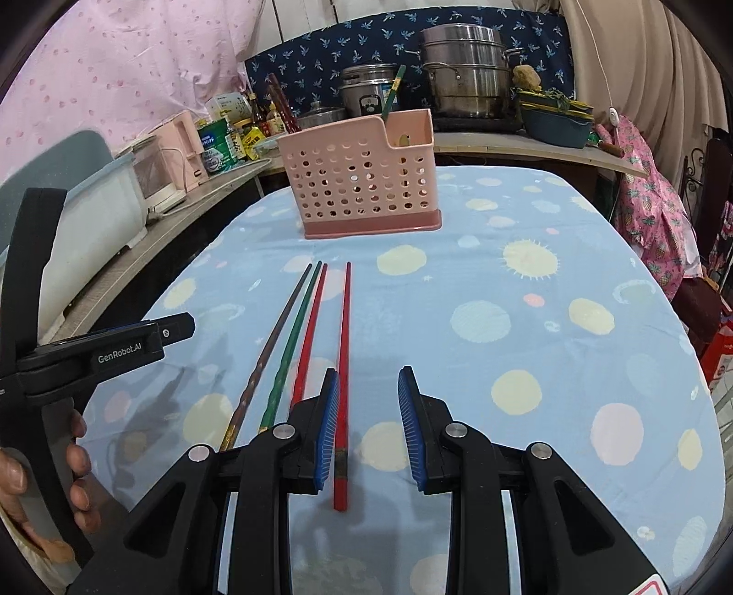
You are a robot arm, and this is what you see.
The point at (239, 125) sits 37.1in from the camera.
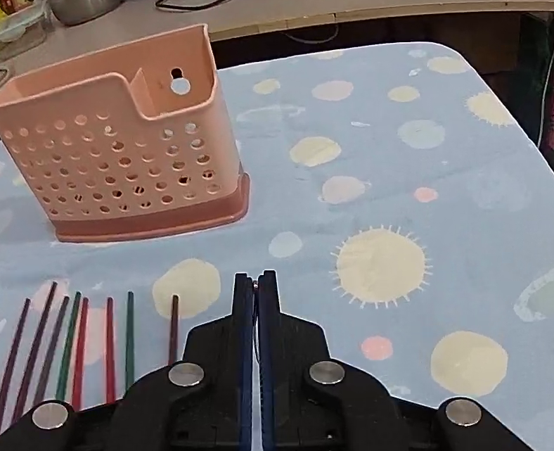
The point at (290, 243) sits 12.8in from the camera.
